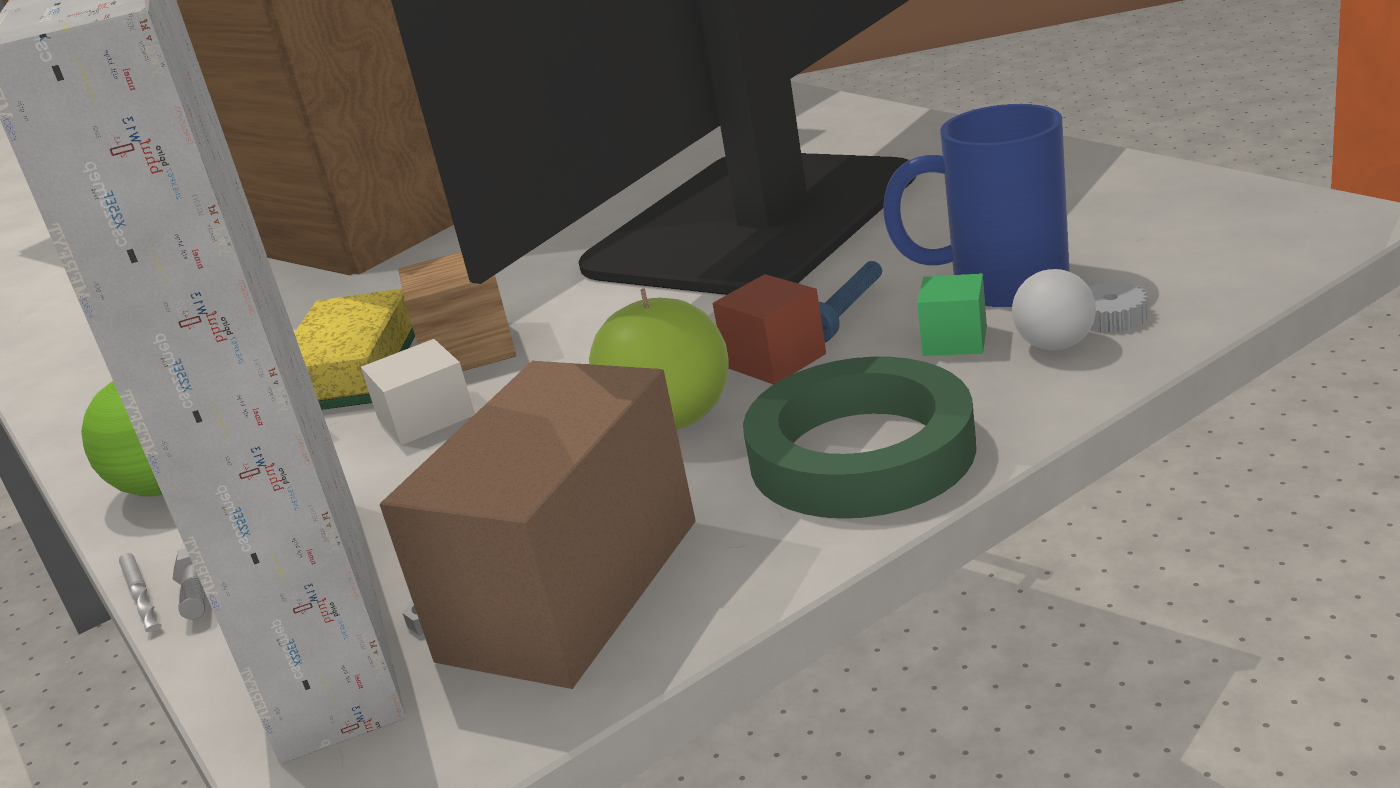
Operator: Looking at this photo, is the box seen at x=543, y=520 farther from the camera than the mug seen at x=994, y=197? Write 1 for yes and 0 for no.
Robot: 0
Operator: Any idea how far the mug seen at x=994, y=197 is from the cube seen at x=770, y=328 (millimetres)?
Robot: 145
Operator: between the cube seen at x=770, y=328 and pixel x=871, y=191 which is further from camera
Robot: pixel x=871, y=191
